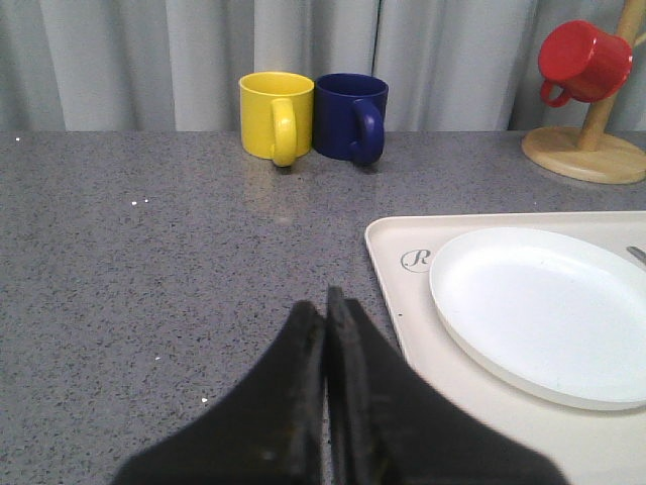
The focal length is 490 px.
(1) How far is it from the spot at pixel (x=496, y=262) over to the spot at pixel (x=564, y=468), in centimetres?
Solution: 18.6 centimetres
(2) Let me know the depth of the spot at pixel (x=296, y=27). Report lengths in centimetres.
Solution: 60.4 centimetres
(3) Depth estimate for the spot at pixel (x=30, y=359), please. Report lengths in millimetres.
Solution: 325 millimetres
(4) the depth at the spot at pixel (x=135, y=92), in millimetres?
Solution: 647 millimetres
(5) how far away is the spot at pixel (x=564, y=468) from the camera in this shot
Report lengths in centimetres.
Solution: 27.7 centimetres
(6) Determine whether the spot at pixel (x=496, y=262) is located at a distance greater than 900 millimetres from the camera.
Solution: no
